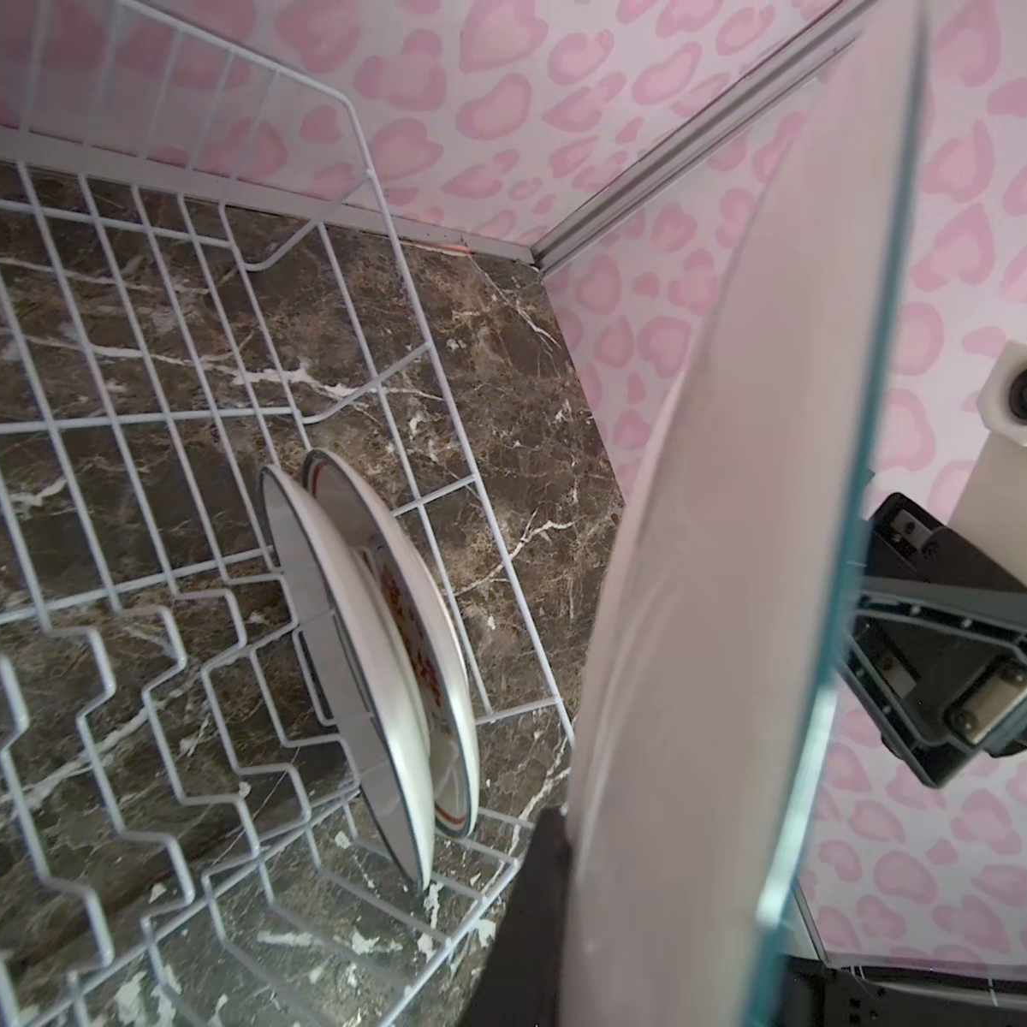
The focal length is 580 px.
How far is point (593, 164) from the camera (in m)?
0.654
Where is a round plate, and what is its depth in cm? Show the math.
Pixel: (451, 743)
Edge pixels: (340, 459), (478, 807)
Apparent size = √((478 - 340)² + (807 - 459)²) = 374 px
True size ≈ 15.5 cm
Depth = focal length · true size / apparent size = 580 · 15.5 / 374 = 24.0 cm
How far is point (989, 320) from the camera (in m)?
0.587
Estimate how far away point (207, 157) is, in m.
0.413
